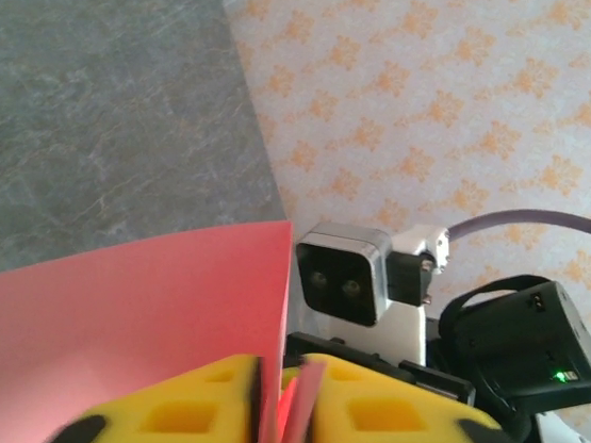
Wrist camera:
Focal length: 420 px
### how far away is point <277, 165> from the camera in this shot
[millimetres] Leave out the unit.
789

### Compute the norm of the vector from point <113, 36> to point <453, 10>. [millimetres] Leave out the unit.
482

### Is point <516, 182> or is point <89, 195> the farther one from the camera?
point <516, 182>

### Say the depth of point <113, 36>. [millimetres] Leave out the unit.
456

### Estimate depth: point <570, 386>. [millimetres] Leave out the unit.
217

